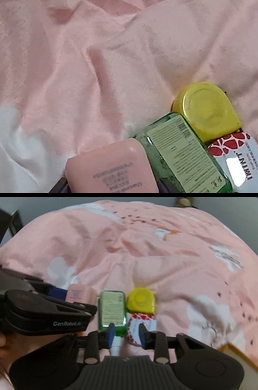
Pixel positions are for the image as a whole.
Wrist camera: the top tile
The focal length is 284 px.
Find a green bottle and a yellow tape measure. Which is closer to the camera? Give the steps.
Green bottle: pixel (185, 159), depth ≈ 17.8 cm
Yellow tape measure: pixel (207, 110), depth ≈ 22.2 cm
Compare the depths: 17.8 < 22.2
Closer: green bottle
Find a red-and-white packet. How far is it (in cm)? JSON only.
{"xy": [241, 163], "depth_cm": 20.9}
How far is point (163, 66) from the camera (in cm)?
23.1
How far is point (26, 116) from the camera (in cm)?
18.3
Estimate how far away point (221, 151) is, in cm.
21.3
